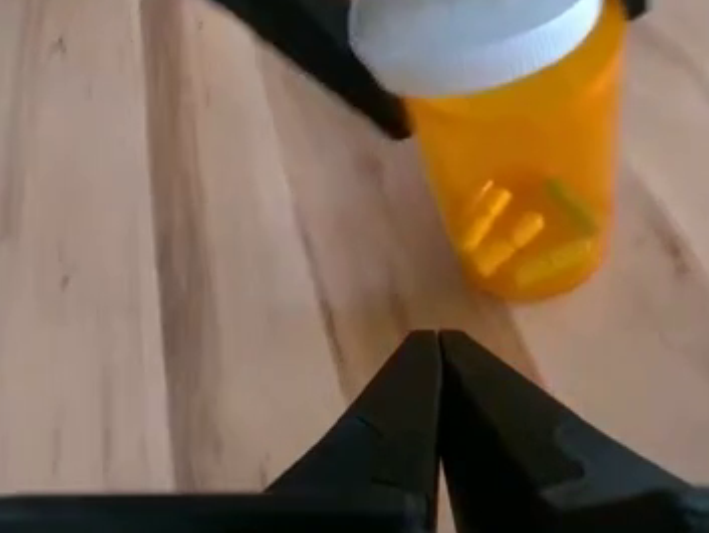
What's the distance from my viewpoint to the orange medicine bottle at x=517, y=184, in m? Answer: 0.115 m.
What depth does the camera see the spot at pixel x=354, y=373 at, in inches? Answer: 5.9 in.
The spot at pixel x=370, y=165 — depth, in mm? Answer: 184 mm.
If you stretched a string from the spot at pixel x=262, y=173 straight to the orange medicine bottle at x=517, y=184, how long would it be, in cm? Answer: 9.9 cm.
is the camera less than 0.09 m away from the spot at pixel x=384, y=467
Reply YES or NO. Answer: YES.
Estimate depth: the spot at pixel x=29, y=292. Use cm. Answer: 19.8 cm.
